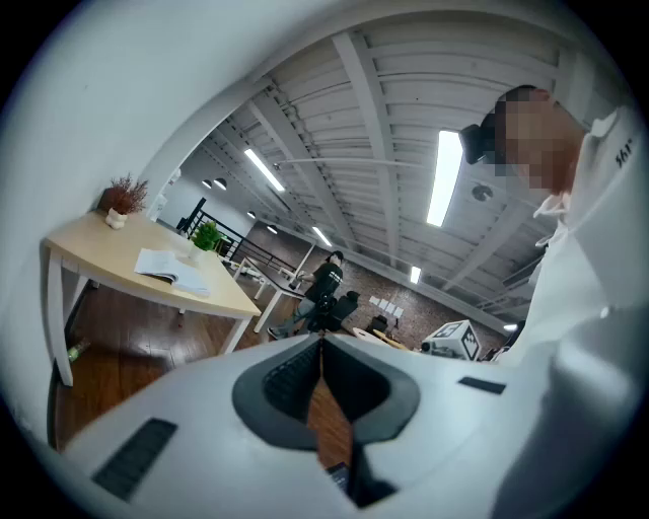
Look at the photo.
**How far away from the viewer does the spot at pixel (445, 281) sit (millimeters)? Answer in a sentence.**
In this image, the depth of the spot at pixel (445, 281) is roughly 3720 mm.

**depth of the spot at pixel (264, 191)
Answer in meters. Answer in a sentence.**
Relative to the camera, the spot at pixel (264, 191) sits at a depth of 4.788 m.

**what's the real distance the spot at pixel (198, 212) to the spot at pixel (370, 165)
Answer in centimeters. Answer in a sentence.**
The 3D distance between the spot at pixel (198, 212) and the spot at pixel (370, 165) comes to 471.0 cm.

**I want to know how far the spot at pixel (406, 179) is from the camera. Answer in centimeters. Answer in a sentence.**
The camera sees the spot at pixel (406, 179) at a depth of 201.1 cm.

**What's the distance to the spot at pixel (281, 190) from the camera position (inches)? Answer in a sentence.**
Measured from the camera, the spot at pixel (281, 190) is 129.3 in away.

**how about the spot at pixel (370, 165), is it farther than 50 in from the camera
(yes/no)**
yes

